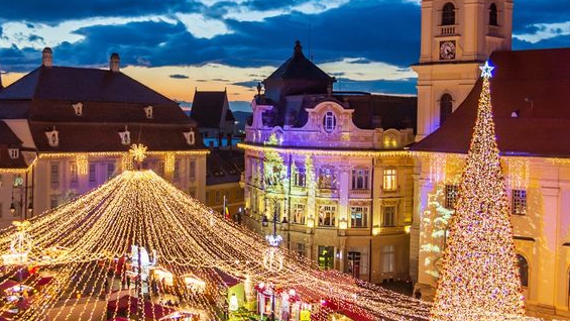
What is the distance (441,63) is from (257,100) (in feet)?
41.0

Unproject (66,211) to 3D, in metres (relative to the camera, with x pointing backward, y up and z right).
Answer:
(-51.10, -2.86, -12.27)

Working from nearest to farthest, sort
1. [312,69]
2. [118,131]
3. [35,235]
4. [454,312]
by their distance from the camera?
[454,312]
[35,235]
[118,131]
[312,69]

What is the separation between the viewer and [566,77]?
4248cm

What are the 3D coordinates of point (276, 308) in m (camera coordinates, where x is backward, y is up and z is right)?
(-38.38, -6.10, -0.35)

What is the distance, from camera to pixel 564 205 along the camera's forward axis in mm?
39204

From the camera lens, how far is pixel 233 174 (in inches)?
2717

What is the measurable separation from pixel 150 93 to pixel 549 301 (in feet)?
106

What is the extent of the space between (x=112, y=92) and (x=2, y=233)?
14483mm

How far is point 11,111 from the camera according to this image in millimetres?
55176

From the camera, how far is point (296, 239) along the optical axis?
50.8 metres

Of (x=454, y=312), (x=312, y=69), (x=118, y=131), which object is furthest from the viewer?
(x=312, y=69)

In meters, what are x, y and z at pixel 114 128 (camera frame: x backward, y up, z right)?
(-57.59, 2.00, -10.72)

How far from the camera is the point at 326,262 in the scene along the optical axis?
49.6 meters

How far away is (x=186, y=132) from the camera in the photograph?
62.3 metres

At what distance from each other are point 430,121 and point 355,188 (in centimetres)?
526

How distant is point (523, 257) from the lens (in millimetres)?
40537

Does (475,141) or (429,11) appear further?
(429,11)

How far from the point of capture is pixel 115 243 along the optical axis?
4907 cm

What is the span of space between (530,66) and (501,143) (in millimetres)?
5089

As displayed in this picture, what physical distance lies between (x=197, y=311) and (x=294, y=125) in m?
18.3

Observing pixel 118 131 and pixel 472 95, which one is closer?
pixel 472 95
